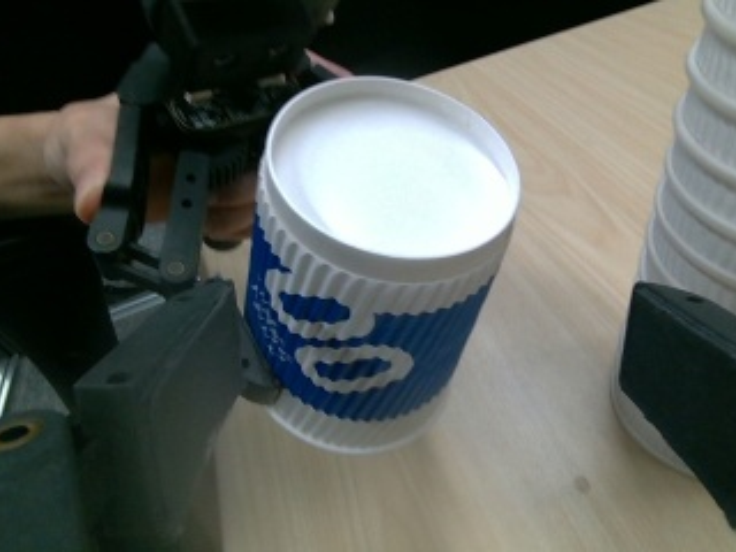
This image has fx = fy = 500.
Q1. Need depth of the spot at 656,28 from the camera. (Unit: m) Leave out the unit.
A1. 0.474

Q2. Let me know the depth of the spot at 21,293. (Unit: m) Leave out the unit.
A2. 0.369

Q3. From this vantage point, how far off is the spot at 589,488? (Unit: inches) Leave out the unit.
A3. 7.9

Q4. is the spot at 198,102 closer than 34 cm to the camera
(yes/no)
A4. yes

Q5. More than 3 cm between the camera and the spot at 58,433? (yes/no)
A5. yes

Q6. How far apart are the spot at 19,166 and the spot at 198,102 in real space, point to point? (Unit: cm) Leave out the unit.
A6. 17.1

